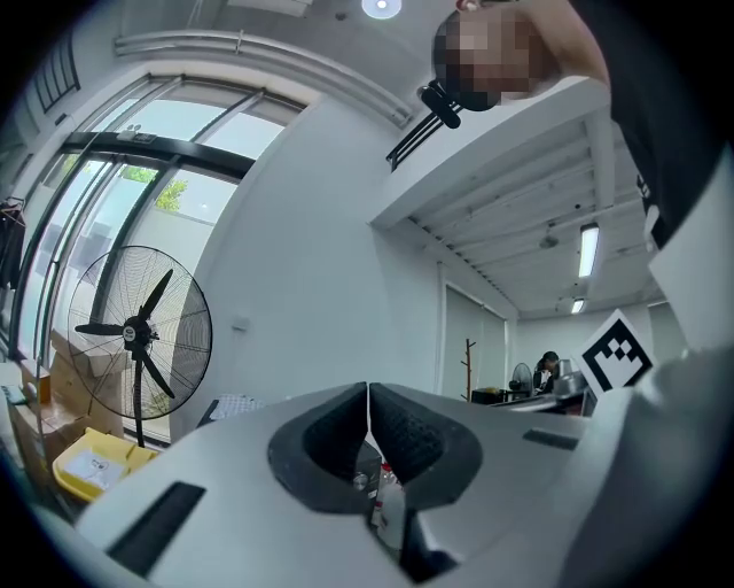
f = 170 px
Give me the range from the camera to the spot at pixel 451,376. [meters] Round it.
The spot at pixel 451,376 sits about 2.1 m away.
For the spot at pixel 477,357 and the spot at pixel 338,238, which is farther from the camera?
The more distant is the spot at pixel 477,357.
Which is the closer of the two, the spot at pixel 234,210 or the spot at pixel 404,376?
the spot at pixel 234,210
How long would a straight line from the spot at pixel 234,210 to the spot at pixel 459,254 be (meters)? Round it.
Approximately 2.6 m.
